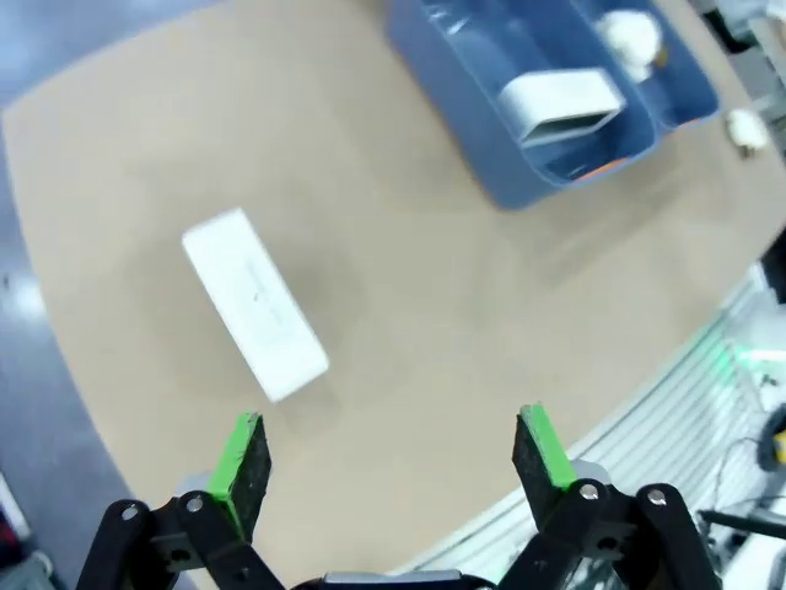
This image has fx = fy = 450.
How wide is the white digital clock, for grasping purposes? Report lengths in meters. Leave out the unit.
0.048
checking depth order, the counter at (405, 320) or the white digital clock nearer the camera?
white digital clock
